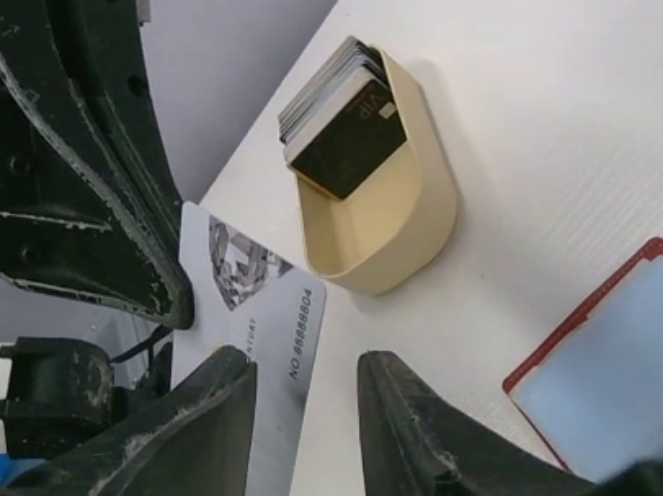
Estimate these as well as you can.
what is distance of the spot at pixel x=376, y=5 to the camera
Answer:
About 575 millimeters from the camera.
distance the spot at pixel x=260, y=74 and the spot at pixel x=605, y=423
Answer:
Approximately 545 millimeters.
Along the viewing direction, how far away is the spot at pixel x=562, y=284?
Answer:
Estimated at 328 millimeters.
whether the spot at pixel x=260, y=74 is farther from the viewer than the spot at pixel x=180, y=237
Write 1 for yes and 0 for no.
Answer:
1
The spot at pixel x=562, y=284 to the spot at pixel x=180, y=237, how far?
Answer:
I get 219 millimeters.
